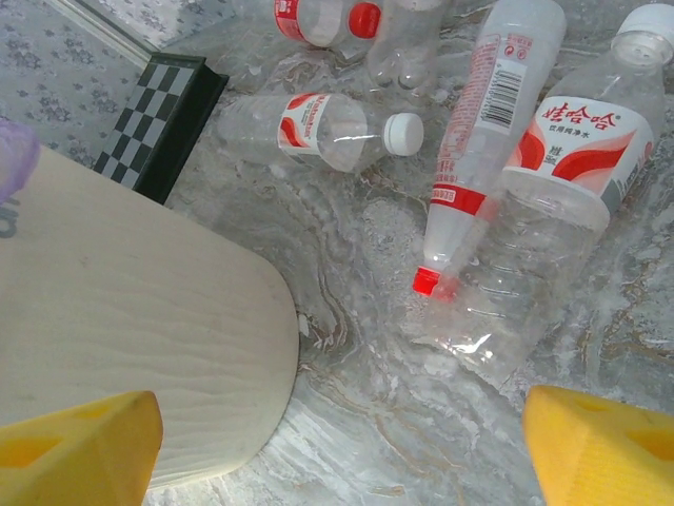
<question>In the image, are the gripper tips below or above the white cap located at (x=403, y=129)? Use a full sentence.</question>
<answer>In the image, the gripper tips are below the white cap located at (x=403, y=129).</answer>
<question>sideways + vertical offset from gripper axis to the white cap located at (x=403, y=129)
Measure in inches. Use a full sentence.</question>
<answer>The alignment correction needed for the white cap located at (x=403, y=129) in the tool frame is 1.9 in right and 1.0 in up.</answer>
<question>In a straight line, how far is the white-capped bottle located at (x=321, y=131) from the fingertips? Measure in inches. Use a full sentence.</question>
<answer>The white-capped bottle located at (x=321, y=131) lies roughly 11.1 in from the fingertips.</answer>
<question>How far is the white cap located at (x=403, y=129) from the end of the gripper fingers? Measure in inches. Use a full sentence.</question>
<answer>The straight-line distance between the gripper tips and the white cap located at (x=403, y=129) is 10.0 in.</answer>
